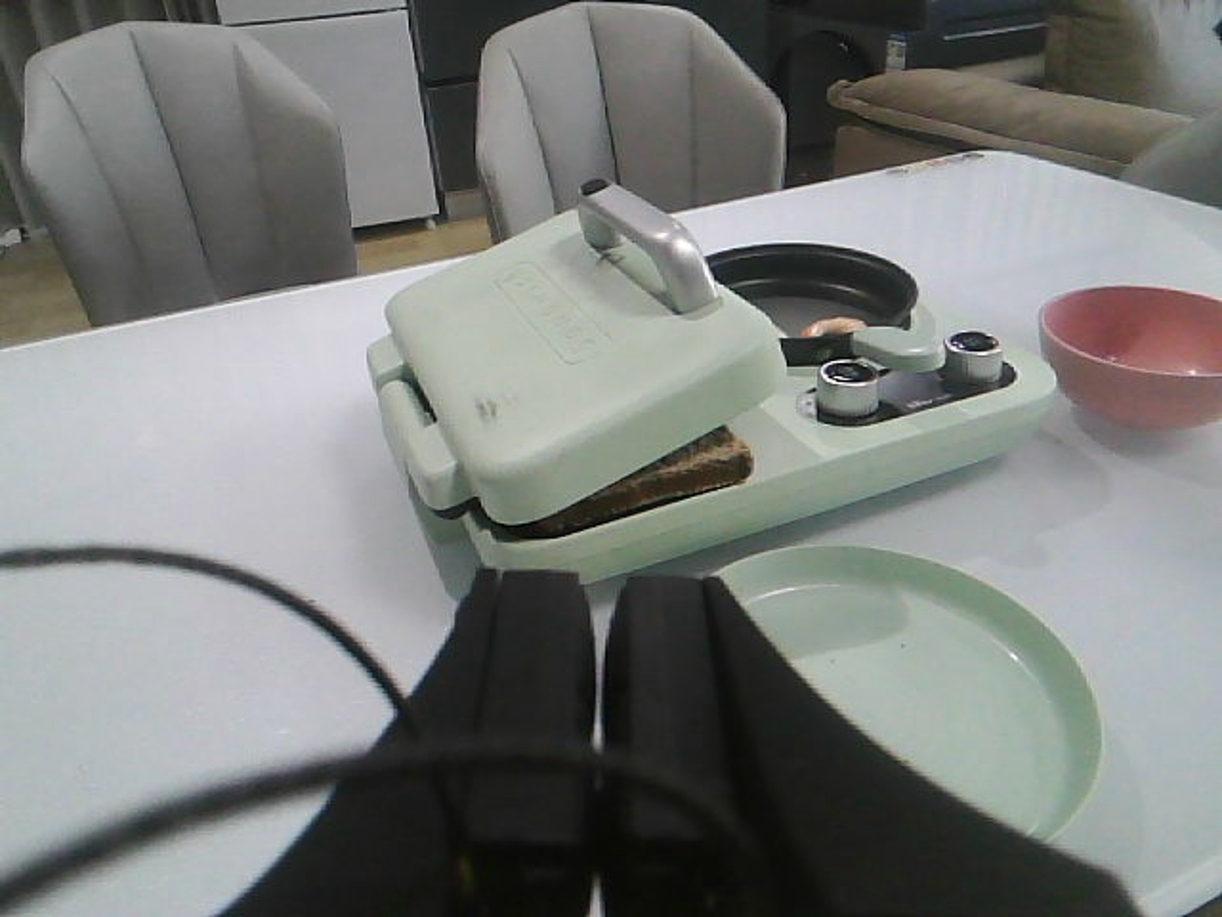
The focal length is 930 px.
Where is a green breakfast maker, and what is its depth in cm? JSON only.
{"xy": [726, 413], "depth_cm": 44.2}
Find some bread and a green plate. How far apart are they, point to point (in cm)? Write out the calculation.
Bread: pixel (648, 484), depth ~ 44.4 cm
Green plate: pixel (898, 688), depth ~ 41.4 cm
Gap in the image plane ~ 13.9 cm
Depth gap = 44.4 - 41.4 = 3.0 cm
Total distance = sqrt(gap in the image plane**2 + depth gap**2) = sqrt(13.9**2 + 3.0**2) = 14.2 cm
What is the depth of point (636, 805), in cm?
7.7
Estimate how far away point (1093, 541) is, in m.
0.503
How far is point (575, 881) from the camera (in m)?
0.074
